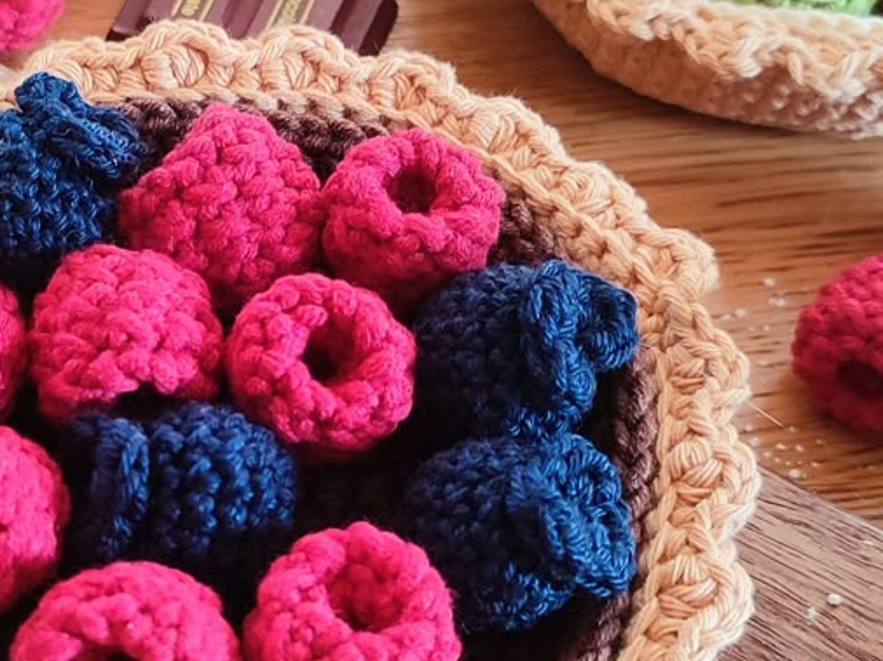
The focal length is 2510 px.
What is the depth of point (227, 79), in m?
0.42
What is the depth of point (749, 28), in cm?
44.6
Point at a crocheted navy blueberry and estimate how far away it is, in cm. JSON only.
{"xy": [178, 490], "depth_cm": 34.2}
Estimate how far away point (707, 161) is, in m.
0.47
